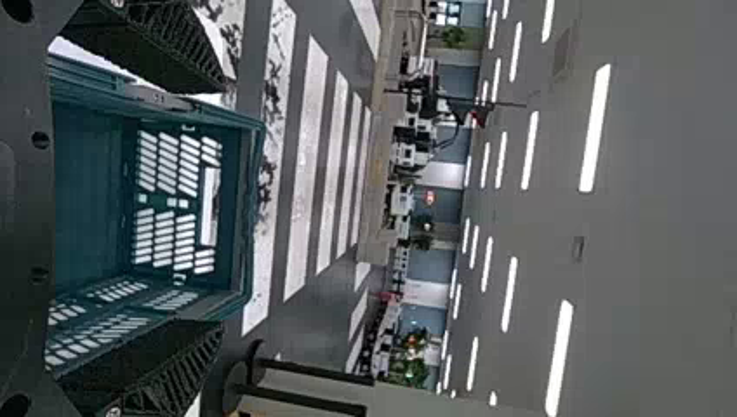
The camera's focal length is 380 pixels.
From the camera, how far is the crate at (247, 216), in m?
0.418 m
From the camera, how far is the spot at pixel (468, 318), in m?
10.048 m
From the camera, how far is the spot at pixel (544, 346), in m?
4.458 m
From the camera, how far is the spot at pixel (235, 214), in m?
0.408 m
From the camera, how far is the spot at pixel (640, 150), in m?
2.957 m
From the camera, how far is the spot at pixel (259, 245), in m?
2.616 m
